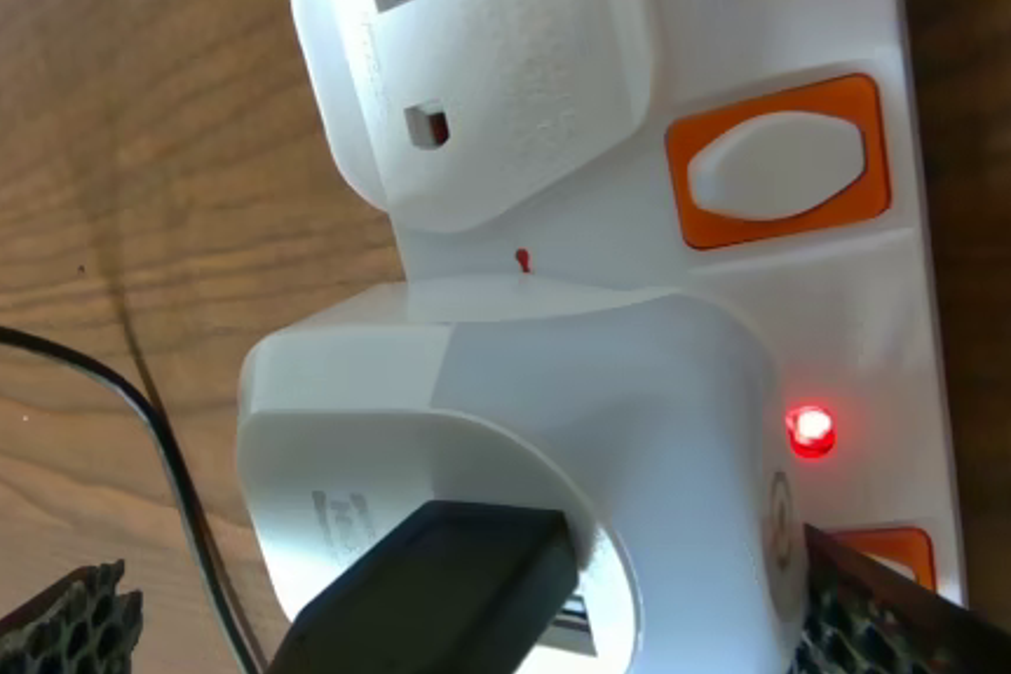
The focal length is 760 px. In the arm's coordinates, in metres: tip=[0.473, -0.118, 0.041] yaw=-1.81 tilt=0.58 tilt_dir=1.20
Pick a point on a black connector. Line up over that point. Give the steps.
Black connector: pixel (406, 646)
Going straight down, the gripper lands at: (584, 432)
Gap right in the image ≈ 0.017 m, ignoring height (the point only appears left of the landing spot because of the viewpoint)
Gap up in the image ≈ 0.024 m, ignoring height (the point only appears below the landing spot because of the viewpoint)
Image right, in the arm's axes = (cos(yaw), sin(yaw)) = (cos(-1.81), sin(-1.81)) = (-0.237, -0.972)
Image up, in the arm's axes = (-sin(yaw), cos(yaw)) = (0.972, -0.237)
Move = gap right × image right + gap up × image up = 0.017 × (-0.237, -0.972) + 0.024 × (0.972, -0.237) = (0.019, -0.022) m
New position = tip + move = (0.473, -0.118) + (0.019, -0.022) = (0.492, -0.140) m
Distance to move = √(0.019² + (-0.022)²) = 0.029 m
Already lined up (within 0.02 m)? 0.029 ≥ 0.02, so no
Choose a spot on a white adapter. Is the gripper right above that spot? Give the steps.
White adapter: pixel (646, 362)
Going straight down, the gripper lands at: (584, 432)
Gap right in the image ≈ 0.024 m
Gap up in the image ≈ 0.038 m
Image right, in the arm's axes = (cos(yaw), sin(yaw)) = (cos(-1.81), sin(-1.81)) = (-0.237, -0.972)
Image up, in the arm's axes = (-sin(yaw), cos(yaw)) = (0.972, -0.237)
Move = gap right × image right + gap up × image up = 0.024 × (-0.237, -0.972) + 0.038 × (0.972, -0.237) = (0.031, -0.032) m
New position = tip + move = (0.473, -0.118) + (0.031, -0.032) = (0.504, -0.150) m
Distance to move = √(0.031² + (-0.032)²) = 0.045 m
Lined up (within 0.02 m)? 0.045 ≥ 0.02, so no
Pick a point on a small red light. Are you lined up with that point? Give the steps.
Small red light: pixel (808, 421)
Going straight down, the gripper lands at: (584, 432)
Gap right in the image ≈ 0.037 m
Gap up in the image ≈ 0.023 m
Image right, in the arm's axes = (cos(yaw), sin(yaw)) = (cos(-1.81), sin(-1.81)) = (-0.237, -0.972)
Image up, in the arm's axes = (-sin(yaw), cos(yaw)) = (0.972, -0.237)
Move = gap right × image right + gap up × image up = 0.037 × (-0.237, -0.972) + 0.023 × (0.972, -0.237) = (0.014, -0.041) m
New position = tip + move = (0.473, -0.118) + (0.014, -0.041) = (0.487, -0.159) m
Distance to move = √(0.014² + (-0.041)²) = 0.043 m
Lined up (within 0.02 m)? 0.043 ≥ 0.02, so no
